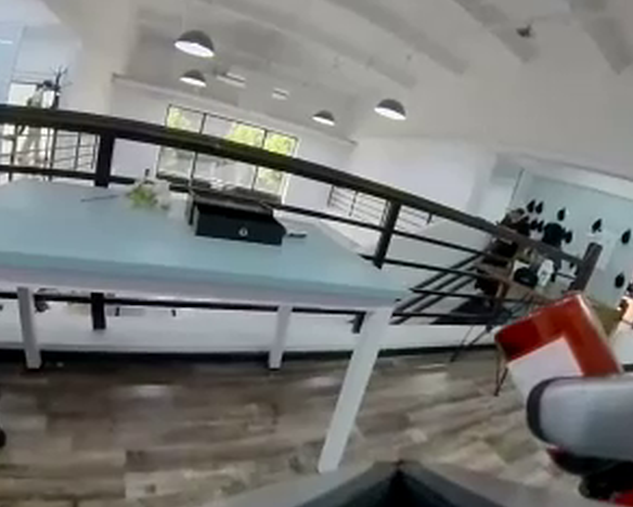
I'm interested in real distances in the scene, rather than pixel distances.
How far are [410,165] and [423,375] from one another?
17.342 ft

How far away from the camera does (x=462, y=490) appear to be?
0.217 ft

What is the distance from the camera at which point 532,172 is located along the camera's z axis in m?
5.72

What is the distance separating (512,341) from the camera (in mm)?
124

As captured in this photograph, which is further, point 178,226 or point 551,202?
point 551,202

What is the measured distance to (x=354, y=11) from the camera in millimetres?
4593

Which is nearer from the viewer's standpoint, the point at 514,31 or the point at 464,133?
the point at 514,31

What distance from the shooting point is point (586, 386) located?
0.267 ft

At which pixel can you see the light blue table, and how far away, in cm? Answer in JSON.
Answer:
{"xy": [111, 237], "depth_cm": 69.7}

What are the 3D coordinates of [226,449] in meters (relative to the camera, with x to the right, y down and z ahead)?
(-0.353, 0.692, 1.066)

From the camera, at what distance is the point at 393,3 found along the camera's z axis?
4282 millimetres

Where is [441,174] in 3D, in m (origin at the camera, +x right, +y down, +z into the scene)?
(2.306, -1.566, 5.910)

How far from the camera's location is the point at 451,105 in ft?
18.34

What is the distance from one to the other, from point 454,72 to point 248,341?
5.94 metres

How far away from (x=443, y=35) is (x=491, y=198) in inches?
119.49

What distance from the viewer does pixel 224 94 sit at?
6.51 meters

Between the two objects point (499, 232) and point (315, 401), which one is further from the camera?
point (499, 232)

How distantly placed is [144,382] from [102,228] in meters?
0.85
